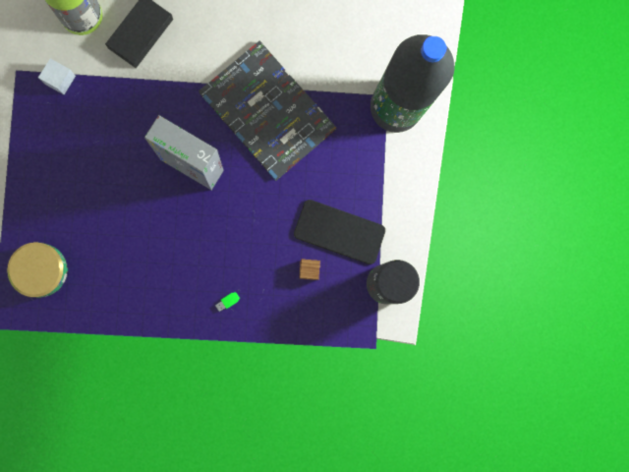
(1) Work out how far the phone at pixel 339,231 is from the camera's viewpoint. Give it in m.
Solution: 1.32 m
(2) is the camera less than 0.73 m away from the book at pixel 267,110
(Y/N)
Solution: N
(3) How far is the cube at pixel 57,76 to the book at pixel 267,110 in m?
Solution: 0.34 m
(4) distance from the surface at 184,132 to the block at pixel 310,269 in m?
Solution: 0.30 m
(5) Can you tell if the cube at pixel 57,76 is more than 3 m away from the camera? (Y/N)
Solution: N
